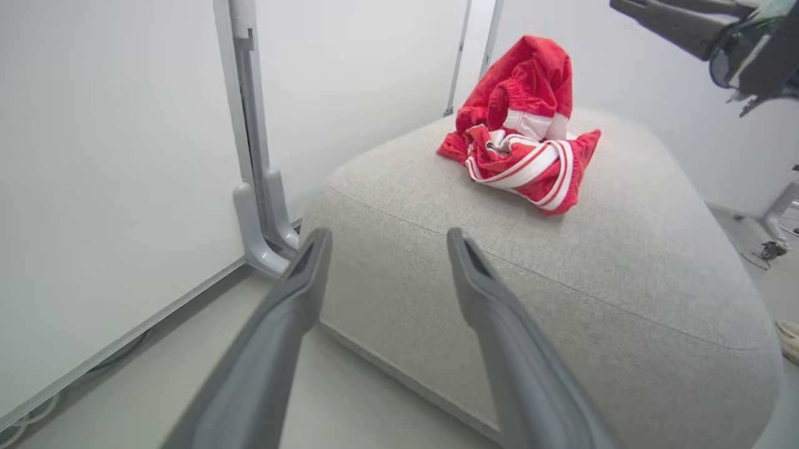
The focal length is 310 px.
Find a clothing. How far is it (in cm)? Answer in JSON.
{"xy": [524, 150], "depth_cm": 31.7}
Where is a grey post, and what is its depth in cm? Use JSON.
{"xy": [249, 156], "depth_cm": 58.4}
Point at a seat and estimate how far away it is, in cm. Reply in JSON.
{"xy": [561, 267], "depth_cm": 29.1}
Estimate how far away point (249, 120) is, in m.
0.561
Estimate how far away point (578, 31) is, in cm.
111.9
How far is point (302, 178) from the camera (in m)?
0.741
